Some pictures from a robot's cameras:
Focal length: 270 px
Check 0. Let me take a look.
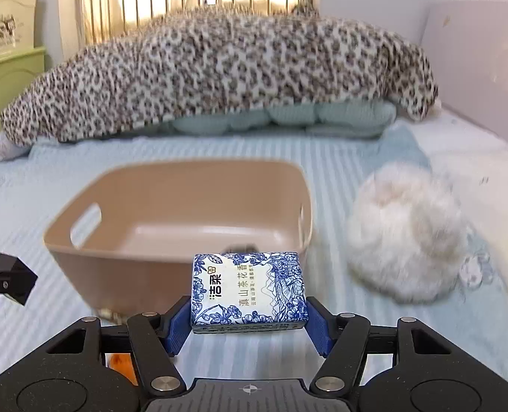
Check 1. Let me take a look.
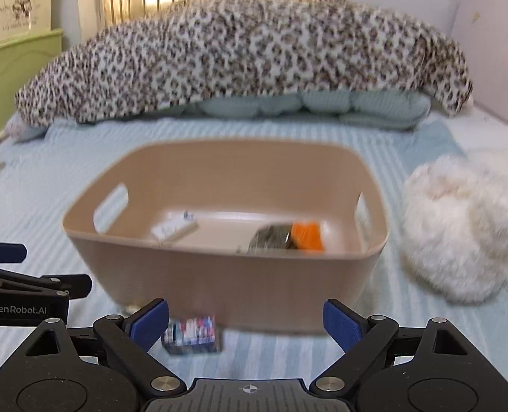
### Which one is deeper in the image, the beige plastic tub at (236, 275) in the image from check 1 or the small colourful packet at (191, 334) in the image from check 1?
the small colourful packet

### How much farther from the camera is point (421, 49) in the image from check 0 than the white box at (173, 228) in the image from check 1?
9.9 inches

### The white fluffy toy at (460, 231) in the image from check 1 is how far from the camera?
9.6 inches

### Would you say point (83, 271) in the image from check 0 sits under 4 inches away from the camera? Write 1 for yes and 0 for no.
0

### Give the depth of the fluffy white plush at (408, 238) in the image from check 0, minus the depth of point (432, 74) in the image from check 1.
-12.9 inches

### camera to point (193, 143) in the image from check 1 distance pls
14.0 inches

